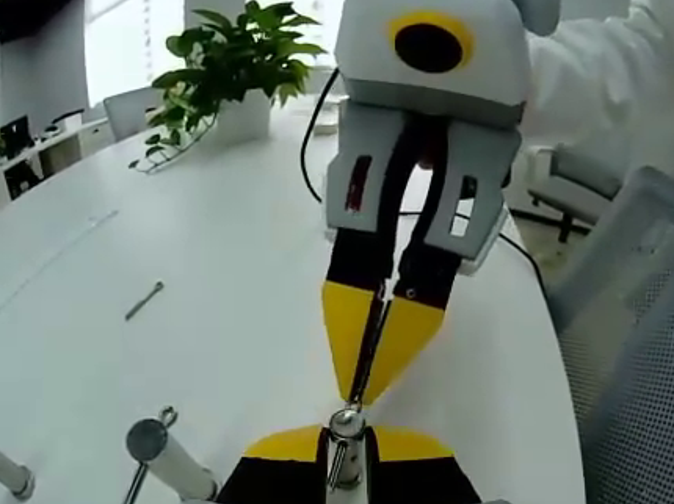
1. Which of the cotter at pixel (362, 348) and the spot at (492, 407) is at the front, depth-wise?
Looking at the cotter at pixel (362, 348) and the spot at (492, 407), what sits nearer the lens is the cotter at pixel (362, 348).
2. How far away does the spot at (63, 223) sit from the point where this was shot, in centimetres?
The spot at (63, 223) is at a depth of 41.6 centimetres.
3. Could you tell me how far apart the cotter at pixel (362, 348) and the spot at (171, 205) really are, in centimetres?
The distance of the cotter at pixel (362, 348) from the spot at (171, 205) is about 41.1 centimetres.
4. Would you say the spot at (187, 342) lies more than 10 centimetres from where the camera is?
yes
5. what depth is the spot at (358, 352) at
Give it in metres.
From where the picture was taken, the spot at (358, 352) is about 0.122 metres away.
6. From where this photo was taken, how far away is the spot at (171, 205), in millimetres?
The estimated depth of the spot at (171, 205) from the camera is 433 millimetres.
